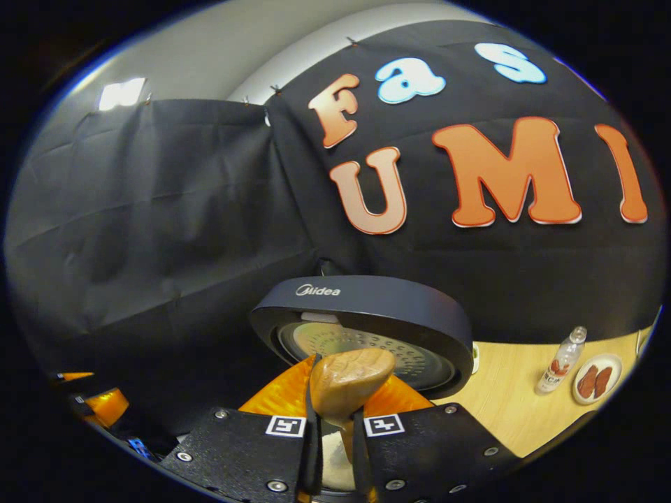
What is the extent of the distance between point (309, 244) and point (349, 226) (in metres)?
0.240

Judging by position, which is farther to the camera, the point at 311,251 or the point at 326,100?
the point at 311,251

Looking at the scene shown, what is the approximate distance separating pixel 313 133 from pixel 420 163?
496 mm

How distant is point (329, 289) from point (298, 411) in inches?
3.22

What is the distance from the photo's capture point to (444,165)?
51.9cm

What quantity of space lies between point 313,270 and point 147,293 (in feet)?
2.368

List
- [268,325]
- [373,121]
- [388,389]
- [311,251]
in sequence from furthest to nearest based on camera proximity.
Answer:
[311,251], [373,121], [268,325], [388,389]

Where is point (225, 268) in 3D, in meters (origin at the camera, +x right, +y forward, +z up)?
(-0.432, 0.798, -0.074)

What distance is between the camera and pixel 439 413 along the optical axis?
60 mm

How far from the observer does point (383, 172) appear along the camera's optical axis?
0.665 metres

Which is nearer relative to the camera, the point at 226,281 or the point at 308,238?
the point at 226,281

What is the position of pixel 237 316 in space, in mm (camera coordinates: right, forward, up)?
(-402, 814, -302)

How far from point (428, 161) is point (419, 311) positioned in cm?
59.0

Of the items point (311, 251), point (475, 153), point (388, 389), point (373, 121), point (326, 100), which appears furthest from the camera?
point (311, 251)

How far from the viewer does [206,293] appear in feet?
2.392

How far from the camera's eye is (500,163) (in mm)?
404

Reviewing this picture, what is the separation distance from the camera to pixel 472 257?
54.7cm

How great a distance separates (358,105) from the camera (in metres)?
0.617

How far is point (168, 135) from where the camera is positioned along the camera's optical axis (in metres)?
0.635

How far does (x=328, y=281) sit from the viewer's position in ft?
0.459

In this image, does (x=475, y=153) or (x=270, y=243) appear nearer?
(x=475, y=153)

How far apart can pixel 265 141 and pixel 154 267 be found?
830 millimetres

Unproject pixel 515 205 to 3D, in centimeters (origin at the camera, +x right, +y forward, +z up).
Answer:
(45.3, 41.4, 13.4)
